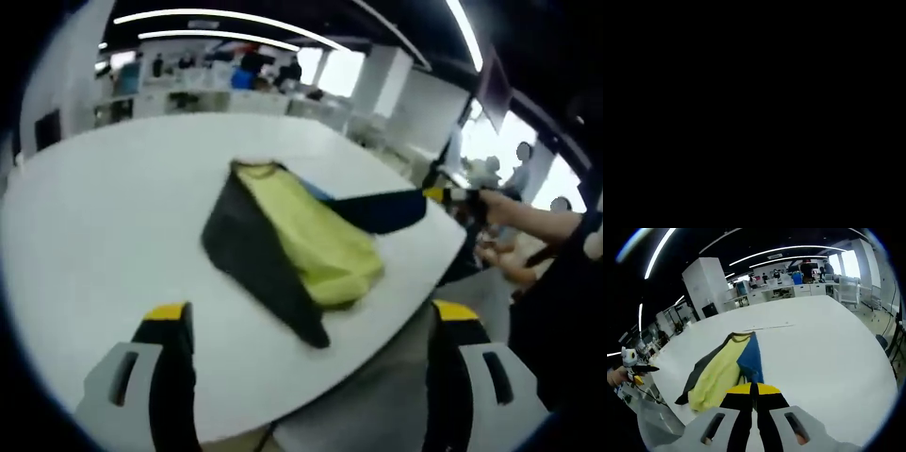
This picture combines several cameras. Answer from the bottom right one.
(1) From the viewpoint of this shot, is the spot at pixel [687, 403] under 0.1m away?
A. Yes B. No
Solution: B. No
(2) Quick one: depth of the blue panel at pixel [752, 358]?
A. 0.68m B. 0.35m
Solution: B. 0.35m
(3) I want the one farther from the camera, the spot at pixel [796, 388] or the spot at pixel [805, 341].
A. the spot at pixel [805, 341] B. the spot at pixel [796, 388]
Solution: A. the spot at pixel [805, 341]
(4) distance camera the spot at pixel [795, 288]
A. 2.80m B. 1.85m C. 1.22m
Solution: B. 1.85m
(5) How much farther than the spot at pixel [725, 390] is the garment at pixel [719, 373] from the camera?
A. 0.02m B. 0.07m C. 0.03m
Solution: B. 0.07m
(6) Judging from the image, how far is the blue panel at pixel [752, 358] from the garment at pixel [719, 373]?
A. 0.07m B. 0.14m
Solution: B. 0.14m
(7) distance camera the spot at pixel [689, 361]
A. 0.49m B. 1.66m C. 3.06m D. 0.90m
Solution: A. 0.49m
